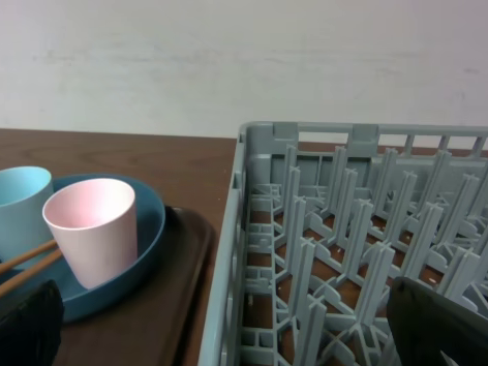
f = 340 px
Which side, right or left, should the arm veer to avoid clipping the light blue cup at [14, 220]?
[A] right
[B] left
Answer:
[A]
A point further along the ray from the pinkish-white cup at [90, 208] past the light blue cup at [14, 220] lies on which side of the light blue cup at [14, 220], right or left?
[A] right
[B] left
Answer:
[B]
